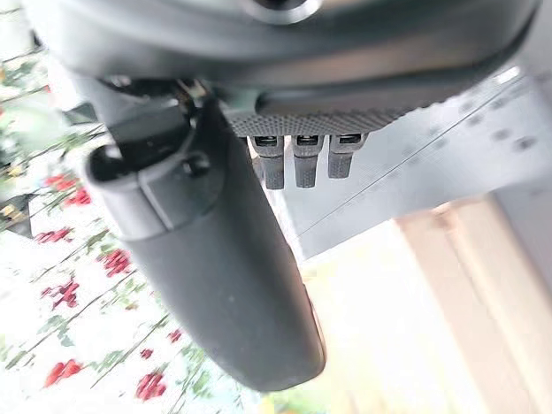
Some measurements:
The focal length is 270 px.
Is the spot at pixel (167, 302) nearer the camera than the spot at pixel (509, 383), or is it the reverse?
spot at pixel (167, 302)

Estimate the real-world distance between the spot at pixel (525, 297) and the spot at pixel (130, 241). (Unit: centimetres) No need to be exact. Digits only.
37

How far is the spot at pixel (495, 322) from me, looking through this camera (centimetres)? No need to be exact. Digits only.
26

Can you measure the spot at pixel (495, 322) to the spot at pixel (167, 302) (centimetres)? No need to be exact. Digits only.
32

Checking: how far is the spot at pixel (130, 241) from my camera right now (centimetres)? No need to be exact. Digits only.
6

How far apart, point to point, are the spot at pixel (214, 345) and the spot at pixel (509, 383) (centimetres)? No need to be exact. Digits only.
31

